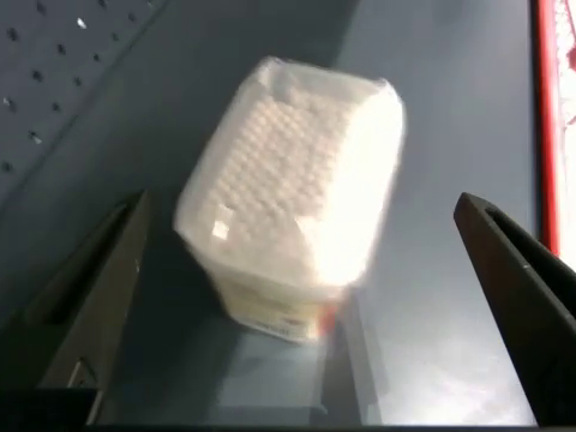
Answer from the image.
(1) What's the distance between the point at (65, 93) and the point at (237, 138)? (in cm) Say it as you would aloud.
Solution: Eighteen centimetres
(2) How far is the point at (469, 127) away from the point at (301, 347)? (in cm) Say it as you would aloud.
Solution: Seventeen centimetres
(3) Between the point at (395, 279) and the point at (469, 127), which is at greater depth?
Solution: The point at (469, 127)
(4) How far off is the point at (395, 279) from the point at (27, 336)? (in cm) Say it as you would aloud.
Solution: Seventeen centimetres
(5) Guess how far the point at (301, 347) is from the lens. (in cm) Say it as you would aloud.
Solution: Nineteen centimetres
